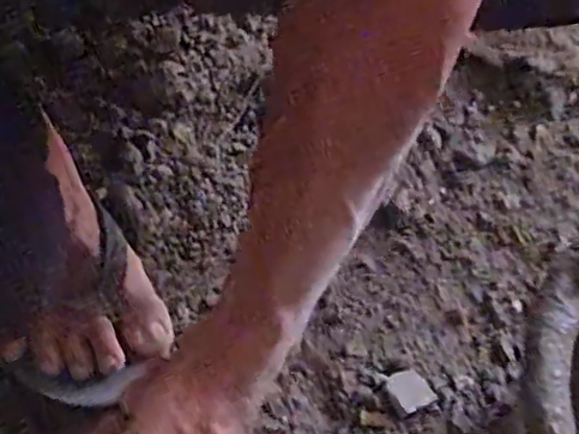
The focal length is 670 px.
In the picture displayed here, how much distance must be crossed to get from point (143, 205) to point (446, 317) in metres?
0.244

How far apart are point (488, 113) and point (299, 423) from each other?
0.298 meters

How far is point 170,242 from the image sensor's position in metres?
0.499

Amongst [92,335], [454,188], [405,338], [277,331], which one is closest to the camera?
[277,331]

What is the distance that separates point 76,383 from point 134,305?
65 millimetres

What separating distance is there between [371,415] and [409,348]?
5.9 cm

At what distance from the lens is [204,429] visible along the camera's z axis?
1.051ft

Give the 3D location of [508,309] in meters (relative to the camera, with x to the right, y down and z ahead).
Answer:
(0.163, 0.070, 0.515)

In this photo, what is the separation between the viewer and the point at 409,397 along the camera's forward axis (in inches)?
18.55

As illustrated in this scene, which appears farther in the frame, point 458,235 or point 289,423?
point 458,235

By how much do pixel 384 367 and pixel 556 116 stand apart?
262 mm

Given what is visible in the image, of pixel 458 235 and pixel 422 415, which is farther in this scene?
pixel 458 235

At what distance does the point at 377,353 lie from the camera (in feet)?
1.601

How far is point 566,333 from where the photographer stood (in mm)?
324

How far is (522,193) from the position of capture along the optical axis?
551 millimetres

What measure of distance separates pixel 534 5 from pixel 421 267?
205mm

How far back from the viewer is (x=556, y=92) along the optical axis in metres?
0.584

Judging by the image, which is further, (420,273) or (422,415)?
(420,273)

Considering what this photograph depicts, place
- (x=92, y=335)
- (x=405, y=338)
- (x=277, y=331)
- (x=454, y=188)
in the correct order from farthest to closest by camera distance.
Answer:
(x=454, y=188), (x=405, y=338), (x=92, y=335), (x=277, y=331)

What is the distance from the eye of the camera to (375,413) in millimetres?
464

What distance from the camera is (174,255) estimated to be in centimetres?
49.6

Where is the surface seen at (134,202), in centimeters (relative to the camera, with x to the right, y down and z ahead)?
(-11.9, -1.1, 50.4)

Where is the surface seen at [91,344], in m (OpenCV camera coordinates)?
(-0.132, 0.085, 0.434)
